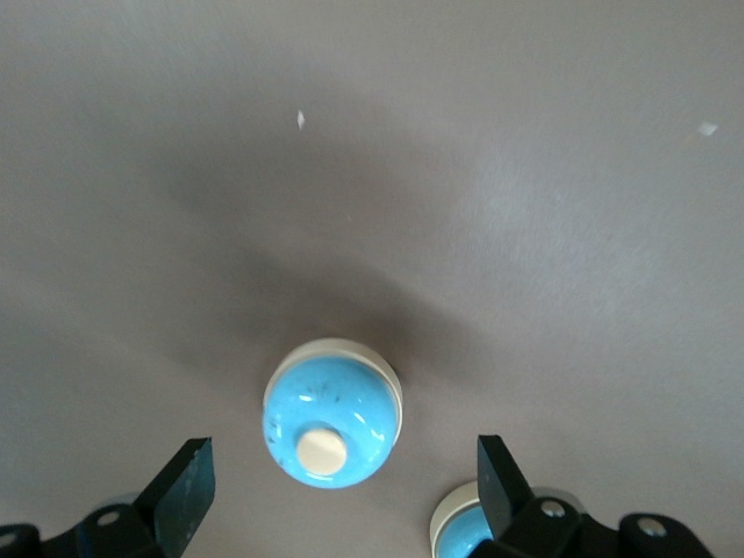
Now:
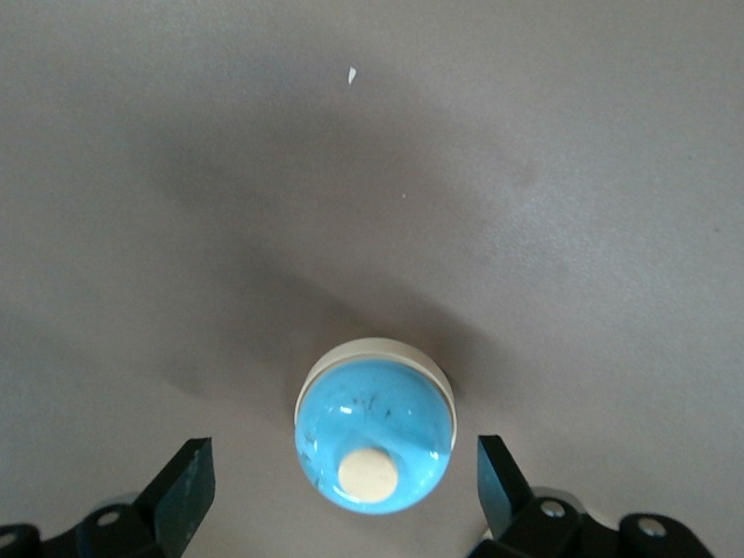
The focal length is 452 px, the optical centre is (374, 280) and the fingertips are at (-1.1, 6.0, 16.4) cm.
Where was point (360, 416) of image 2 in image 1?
[314, 402]
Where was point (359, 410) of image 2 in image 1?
[314, 398]
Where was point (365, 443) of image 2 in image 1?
[319, 425]
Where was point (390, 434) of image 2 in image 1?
[340, 417]
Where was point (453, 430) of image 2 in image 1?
[399, 415]
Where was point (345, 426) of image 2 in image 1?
[303, 411]
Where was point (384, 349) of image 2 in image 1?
[338, 347]
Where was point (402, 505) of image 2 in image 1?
[352, 477]
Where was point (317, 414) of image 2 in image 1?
[280, 403]
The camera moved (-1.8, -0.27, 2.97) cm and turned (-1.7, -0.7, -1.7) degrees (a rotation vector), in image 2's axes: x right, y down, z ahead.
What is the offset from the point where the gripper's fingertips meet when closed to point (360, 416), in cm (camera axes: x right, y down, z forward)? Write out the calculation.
Match in image 1: (314, 402)
Lens distortion: small
With the camera's turn undone = (314, 402) rotated by (1.7, 0.7, 1.7) degrees = (317, 386)
Shift in x = 317 - 360 = -43 px
Pixels from centre = 317 - 374 = -57 px
Depth = (focal length · move right - pixels from centre · move ahead) / shift = (452 · (-1.8) - (-57) · 2.97) / (-43) = (-813.6 - (-169.29)) / (-43) = -644.31 / (-43) = 15.0 cm
Right of the camera = (x - centre x) · depth / focal length = (360 - 374) · 15.0 / 452 = -0.5 cm
Down from the camera = (y - centre y) · depth / focal length = (416 - 280) · 15.0 / 452 = 4.5 cm
From the fingertips = (right, down, depth) - fingertips = (-0.5, 4.5, 15.0) - (-1.1, 6.0, 16.4) = (0.6, -1.5, -1.4) cm
Is that point where the fingertips would close? maybe
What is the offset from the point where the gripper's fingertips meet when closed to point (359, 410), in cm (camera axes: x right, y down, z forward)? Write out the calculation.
Match in image 1: (314, 398)
Lens distortion: small
With the camera's turn undone = (314, 398) rotated by (1.7, 0.7, 1.7) degrees = (317, 382)
Shift in x = 317 - 359 = -42 px
Pixels from centre = 317 - 374 = -57 px
Depth = (focal length · move right - pixels from centre · move ahead) / shift = (452 · (-1.8) - (-57) · 2.97) / (-42) = (-813.6 - (-169.29)) / (-42) = -644.31 / (-42) = 15.3 cm
Right of the camera = (x - centre x) · depth / focal length = (359 - 374) · 15.3 / 452 = -0.5 cm
Down from the camera = (y - centre y) · depth / focal length = (410 - 280) · 15.3 / 452 = 4.4 cm
From the fingertips = (right, down, depth) - fingertips = (-0.5, 4.4, 15.3) - (-1.1, 6.0, 16.4) = (0.6, -1.6, -1.1) cm
Is that point where the fingertips would close? maybe
